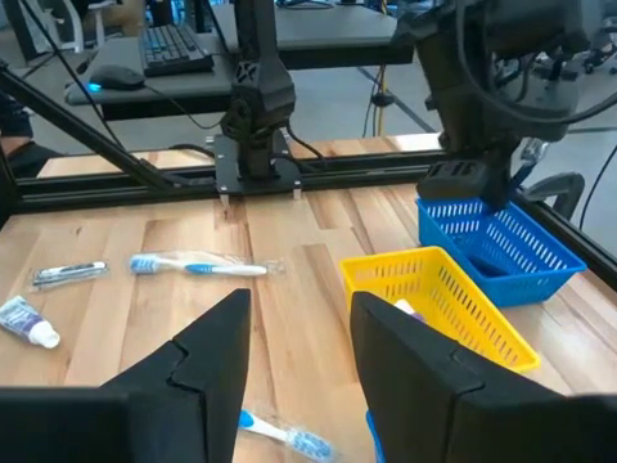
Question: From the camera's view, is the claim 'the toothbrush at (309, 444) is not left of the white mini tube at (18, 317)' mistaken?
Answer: no

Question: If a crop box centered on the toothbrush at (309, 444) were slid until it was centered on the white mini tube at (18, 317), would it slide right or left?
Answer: left

